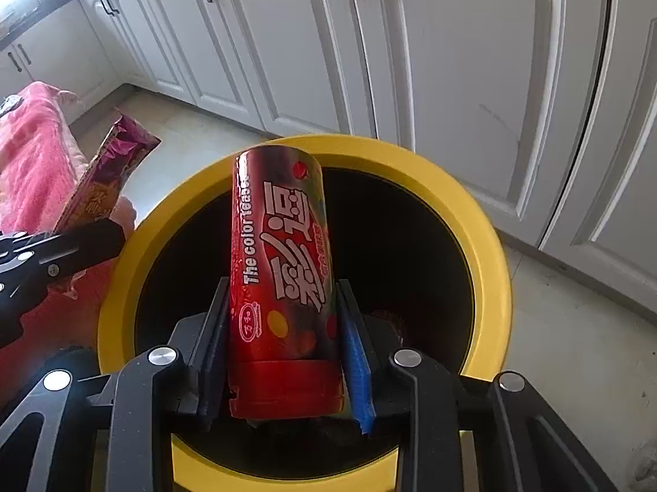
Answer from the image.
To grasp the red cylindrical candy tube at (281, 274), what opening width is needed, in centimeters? 3.1cm
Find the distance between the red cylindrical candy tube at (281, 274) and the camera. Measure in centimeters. 10.0cm
